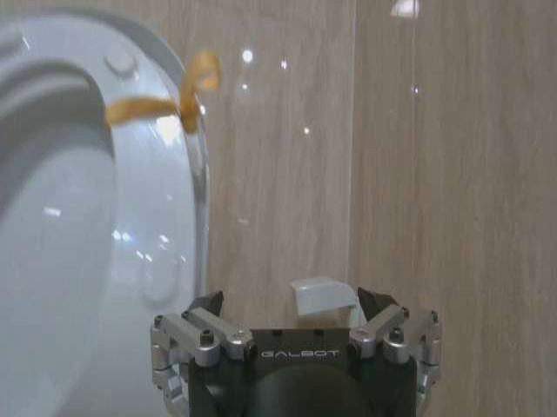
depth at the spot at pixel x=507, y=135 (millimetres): 284
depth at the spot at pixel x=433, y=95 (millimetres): 405
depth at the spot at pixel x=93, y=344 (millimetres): 244
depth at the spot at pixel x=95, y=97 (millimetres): 338
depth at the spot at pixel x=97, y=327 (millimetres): 247
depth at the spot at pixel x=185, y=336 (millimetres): 129
